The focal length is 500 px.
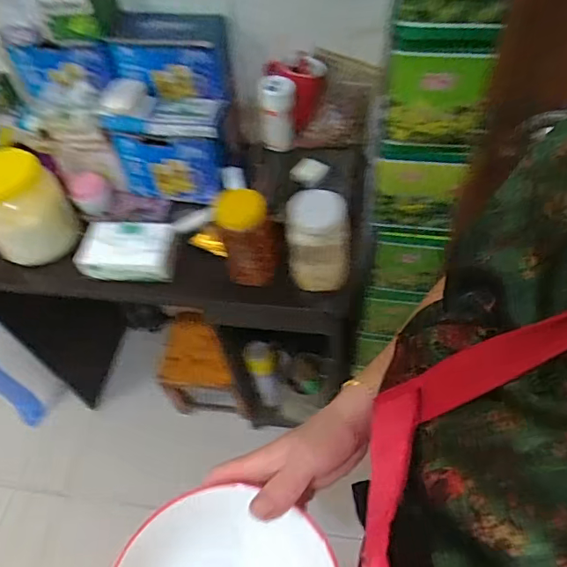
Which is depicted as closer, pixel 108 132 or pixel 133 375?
pixel 108 132

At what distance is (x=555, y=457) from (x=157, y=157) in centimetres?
80.8

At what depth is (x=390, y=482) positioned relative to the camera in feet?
1.056

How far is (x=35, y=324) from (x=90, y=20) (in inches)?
29.90

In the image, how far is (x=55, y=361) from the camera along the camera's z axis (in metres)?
1.323

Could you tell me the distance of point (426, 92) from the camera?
2.170 ft

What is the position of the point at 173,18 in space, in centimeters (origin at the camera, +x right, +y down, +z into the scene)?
(-18.9, -45.5, 86.1)

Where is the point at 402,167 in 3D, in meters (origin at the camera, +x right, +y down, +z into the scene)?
(0.183, -0.177, 0.770)

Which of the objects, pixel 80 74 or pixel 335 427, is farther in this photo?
pixel 80 74

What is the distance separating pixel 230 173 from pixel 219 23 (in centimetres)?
24.6

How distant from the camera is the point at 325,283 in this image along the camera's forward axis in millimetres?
790

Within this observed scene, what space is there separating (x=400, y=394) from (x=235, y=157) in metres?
0.659

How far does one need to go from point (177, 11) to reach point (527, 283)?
81.6cm

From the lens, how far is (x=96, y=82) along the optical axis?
2.891 feet

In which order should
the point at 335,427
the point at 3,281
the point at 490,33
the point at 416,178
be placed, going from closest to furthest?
the point at 335,427, the point at 490,33, the point at 416,178, the point at 3,281

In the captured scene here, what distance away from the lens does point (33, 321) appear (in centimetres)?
124.7

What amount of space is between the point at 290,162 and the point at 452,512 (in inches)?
29.47

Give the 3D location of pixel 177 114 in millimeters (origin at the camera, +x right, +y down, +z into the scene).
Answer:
(-179, -286, 847)

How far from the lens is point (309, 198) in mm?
722

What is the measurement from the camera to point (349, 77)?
879 mm

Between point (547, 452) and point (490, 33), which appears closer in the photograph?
point (547, 452)

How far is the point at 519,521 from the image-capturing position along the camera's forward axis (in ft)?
0.763

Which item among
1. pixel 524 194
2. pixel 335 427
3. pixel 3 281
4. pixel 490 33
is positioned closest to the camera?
pixel 524 194
